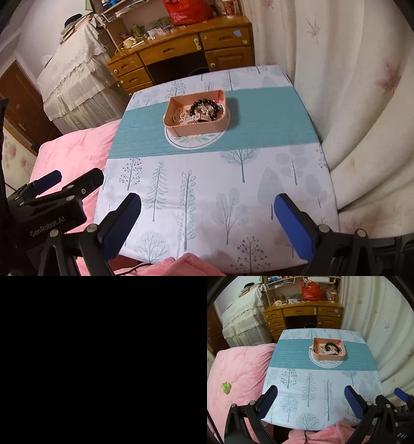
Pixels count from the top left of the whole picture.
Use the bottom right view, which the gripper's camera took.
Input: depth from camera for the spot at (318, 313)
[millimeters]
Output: 932 millimeters.
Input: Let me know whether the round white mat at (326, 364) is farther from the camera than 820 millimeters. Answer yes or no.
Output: No.
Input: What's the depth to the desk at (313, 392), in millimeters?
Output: 336 millimeters.
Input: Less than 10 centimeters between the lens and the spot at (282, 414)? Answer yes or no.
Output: No.
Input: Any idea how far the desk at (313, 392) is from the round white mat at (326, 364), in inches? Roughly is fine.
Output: 6 inches.
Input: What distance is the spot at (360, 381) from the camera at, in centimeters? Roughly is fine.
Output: 35 centimeters.
